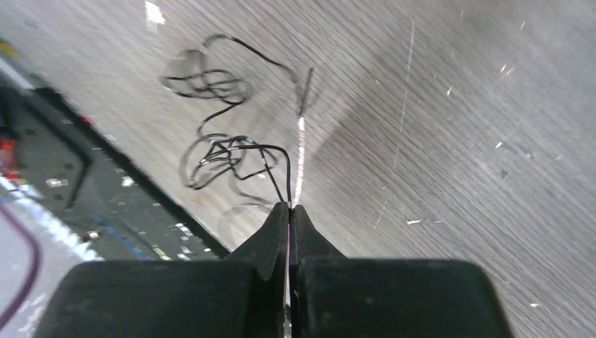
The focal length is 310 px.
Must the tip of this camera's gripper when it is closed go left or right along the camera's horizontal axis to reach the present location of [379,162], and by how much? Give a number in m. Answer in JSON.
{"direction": "right", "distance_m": 0.049}

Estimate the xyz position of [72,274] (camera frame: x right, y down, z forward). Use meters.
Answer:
(-0.025, 0.011, 0.034)

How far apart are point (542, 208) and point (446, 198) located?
43mm

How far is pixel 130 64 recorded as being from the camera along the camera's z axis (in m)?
0.19

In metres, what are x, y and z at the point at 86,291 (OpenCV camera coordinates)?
(-0.022, 0.013, 0.032)

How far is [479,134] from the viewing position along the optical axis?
143 millimetres

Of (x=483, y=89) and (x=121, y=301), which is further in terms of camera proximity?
(x=483, y=89)

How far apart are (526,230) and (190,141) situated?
198 millimetres

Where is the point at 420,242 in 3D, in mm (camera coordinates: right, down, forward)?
(73, 40, 174)

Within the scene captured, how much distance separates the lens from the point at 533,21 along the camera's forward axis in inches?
4.80

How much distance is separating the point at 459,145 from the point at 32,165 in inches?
12.57

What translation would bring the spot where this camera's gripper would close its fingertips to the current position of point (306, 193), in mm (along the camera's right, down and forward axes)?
(11, -6, 37)

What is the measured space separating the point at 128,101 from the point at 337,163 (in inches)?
5.82

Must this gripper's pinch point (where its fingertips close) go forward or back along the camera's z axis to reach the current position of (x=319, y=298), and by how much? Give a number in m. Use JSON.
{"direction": "back", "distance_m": 0.118}

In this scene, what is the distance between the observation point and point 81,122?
228 millimetres

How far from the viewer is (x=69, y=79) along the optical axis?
0.22 m

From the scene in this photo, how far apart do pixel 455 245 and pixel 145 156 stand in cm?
21.1

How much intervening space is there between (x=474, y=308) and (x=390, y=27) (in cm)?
13.8

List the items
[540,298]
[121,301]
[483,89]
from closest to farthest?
[121,301], [483,89], [540,298]

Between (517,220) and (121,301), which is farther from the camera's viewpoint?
(517,220)

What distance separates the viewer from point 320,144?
0.562 ft

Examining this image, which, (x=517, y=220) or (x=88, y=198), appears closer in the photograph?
(x=517, y=220)

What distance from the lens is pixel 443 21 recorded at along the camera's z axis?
13.2cm

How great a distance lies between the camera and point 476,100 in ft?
0.46

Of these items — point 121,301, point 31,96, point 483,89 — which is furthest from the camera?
point 31,96

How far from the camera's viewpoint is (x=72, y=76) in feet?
0.70

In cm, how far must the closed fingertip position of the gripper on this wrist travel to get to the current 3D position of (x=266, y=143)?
5.1
